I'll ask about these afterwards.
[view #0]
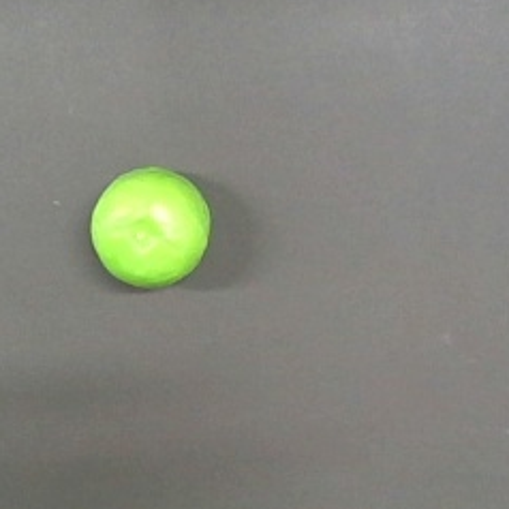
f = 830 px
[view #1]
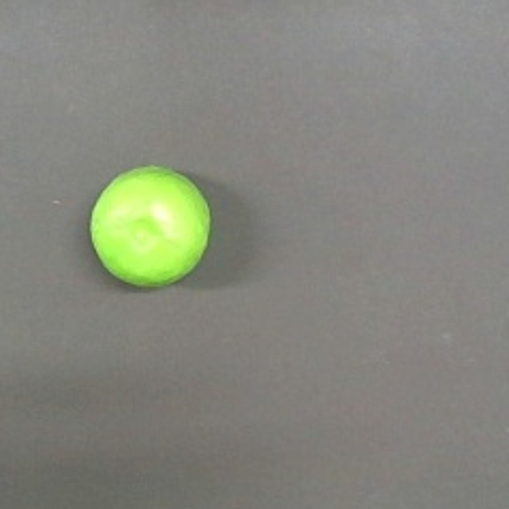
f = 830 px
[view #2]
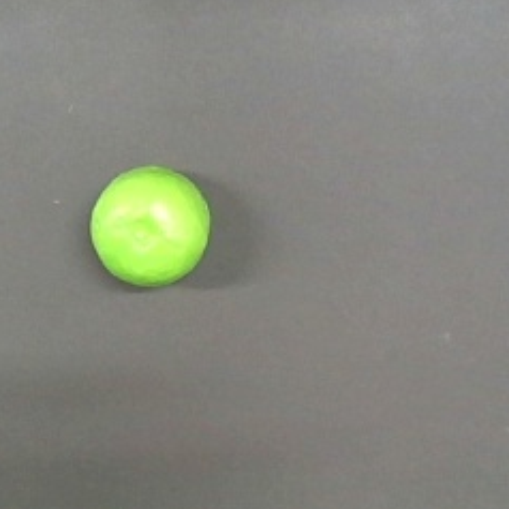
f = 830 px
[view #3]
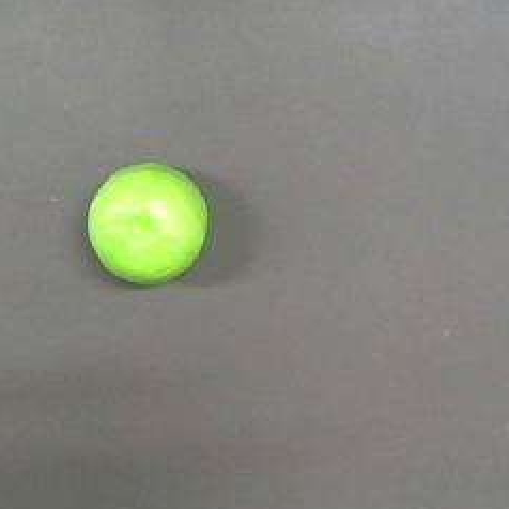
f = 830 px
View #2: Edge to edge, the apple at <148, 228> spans 0.076 m.
